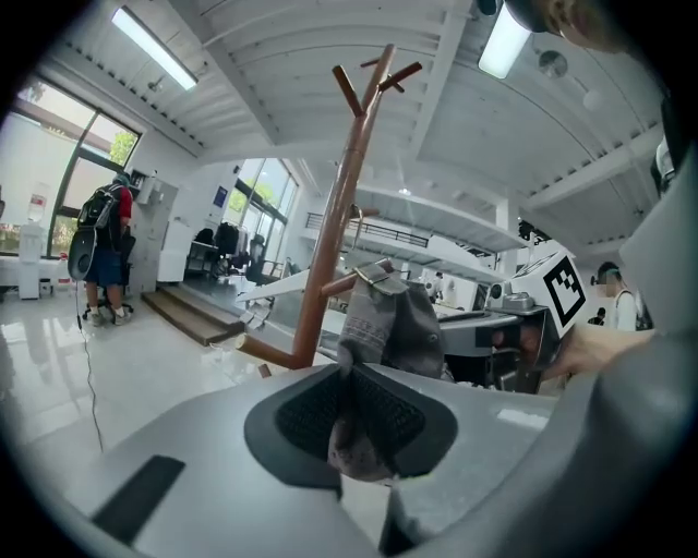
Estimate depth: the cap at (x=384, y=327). 118 millimetres
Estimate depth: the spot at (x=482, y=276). 1408 millimetres
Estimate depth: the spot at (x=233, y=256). 3618 millimetres
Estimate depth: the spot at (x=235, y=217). 3596 millimetres
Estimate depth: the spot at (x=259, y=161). 3600 millimetres
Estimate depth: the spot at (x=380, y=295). 128 millimetres
